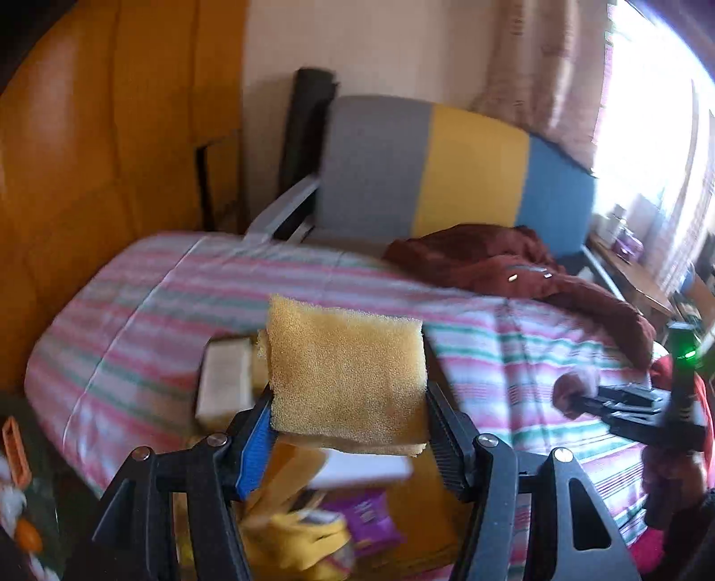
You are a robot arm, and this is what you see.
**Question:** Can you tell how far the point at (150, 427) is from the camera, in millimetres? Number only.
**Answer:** 252

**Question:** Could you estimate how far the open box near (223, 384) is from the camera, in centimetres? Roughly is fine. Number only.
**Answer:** 26

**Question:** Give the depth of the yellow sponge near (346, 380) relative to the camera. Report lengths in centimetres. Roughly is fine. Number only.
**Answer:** 11

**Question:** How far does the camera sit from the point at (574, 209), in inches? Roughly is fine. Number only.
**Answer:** 31

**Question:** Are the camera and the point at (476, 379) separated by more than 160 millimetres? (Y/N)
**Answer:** Y

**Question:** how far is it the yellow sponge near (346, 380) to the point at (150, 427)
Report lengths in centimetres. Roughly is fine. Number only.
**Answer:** 31

